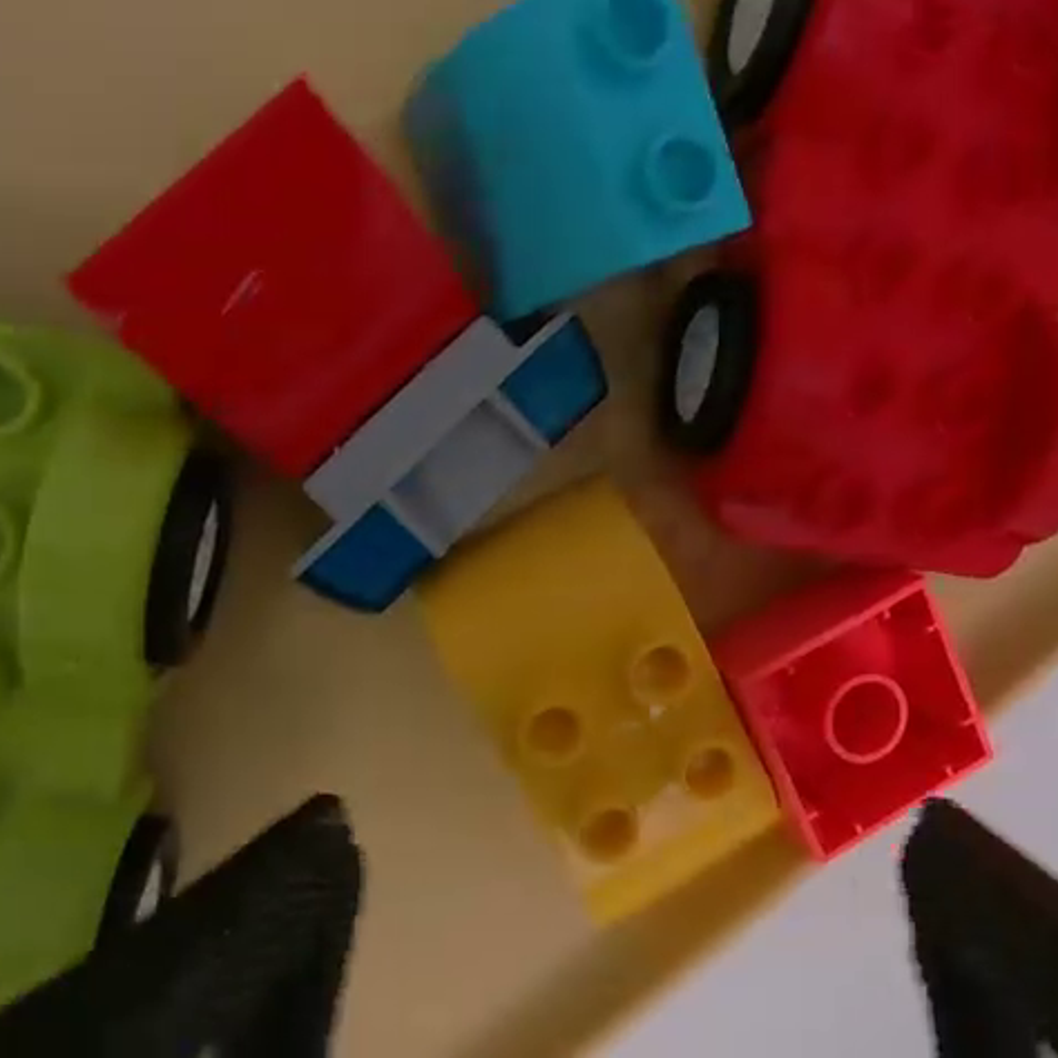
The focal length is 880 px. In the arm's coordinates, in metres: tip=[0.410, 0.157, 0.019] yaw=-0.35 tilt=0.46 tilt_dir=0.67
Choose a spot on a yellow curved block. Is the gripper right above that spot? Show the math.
Yellow curved block: pixel (563, 628)
Spot straight below the gripper: (584, 774)
Gap right in the image ≈ -0.002 m
Gap up in the image ≈ 0.020 m
Image right, in the arm's axes = (cos(yaw), sin(yaw)) = (cos(-0.35), sin(-0.35)) = (0.939, -0.343)
Image up, in the arm's axes = (-sin(yaw), cos(yaw)) = (0.343, 0.939)
Move = gap right × image right + gap up × image up = -0.002 × (0.939, -0.343) + 0.020 × (0.343, 0.939) = (0.005, 0.019) m
Goal = tip + move = (0.410, 0.157) + (0.005, 0.019) = (0.415, 0.176) m
Length of the move = √(0.005² + 0.019²) = 0.01965 m
Lined up (within 0.02 m)? 0.01965 < 0.02, so yes
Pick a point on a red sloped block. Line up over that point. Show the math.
Red sloped block: pixel (844, 679)
Spot straight below the gripper: (584, 774)
Gap right in the image ≈ 0.038 m
Gap up in the image ≈ 0.011 m
Image right, in the arm's axes = (cos(yaw), sin(yaw)) = (cos(-0.35), sin(-0.35)) = (0.939, -0.343)
Image up, in the arm's axes = (-sin(yaw), cos(yaw)) = (0.343, 0.939)
Move = gap right × image right + gap up × image up = 0.038 × (0.939, -0.343) + 0.011 × (0.343, 0.939) = (0.039, -0.003) m
Goal = tip + move = (0.410, 0.157) + (0.039, -0.003) = (0.449, 0.154) m
Length of the move = √(0.039² + (-0.003)²) = 0.039 m
Already lined up (within 0.02 m)? 0.039 ≥ 0.02, so no
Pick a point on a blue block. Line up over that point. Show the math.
Blue block: pixel (563, 132)
Spot straight below the gripper: (584, 774)
Gap right in the image ≈ -0.004 m
Gap up in the image ≈ 0.079 m
Image right, in the arm's axes = (cos(yaw), sin(yaw)) = (cos(-0.35), sin(-0.35)) = (0.939, -0.343)
Image up, in the arm's axes = (-sin(yaw), cos(yaw)) = (0.343, 0.939)
Move = gap right × image right + gap up × image up = -0.004 × (0.939, -0.343) + 0.079 × (0.343, 0.939) = (0.023, 0.076) m
Goal = tip + move = (0.410, 0.157) + (0.023, 0.076) = (0.433, 0.233) m
Length of the move = √(0.023² + 0.076²) = 0.079 m
Already lined up (within 0.02 m)? 0.079 ≥ 0.02, so no
